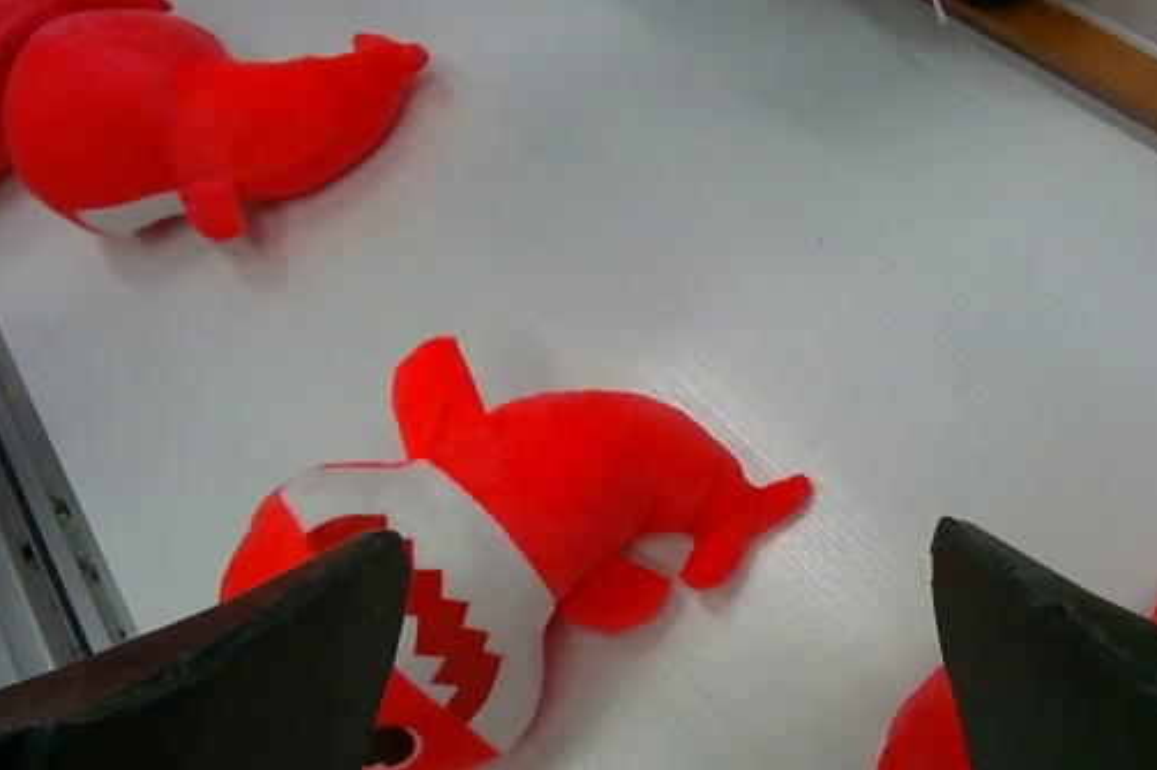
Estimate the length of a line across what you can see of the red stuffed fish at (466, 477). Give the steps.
Physical span ≈ 11.2 cm
Endpoints: (394, 384), (579, 623)
Span in pixels = √((579 − 394)² + (623 − 384)²) = 302 px
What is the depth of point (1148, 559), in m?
0.327
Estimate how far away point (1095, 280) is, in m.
0.371
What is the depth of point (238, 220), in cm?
46.2
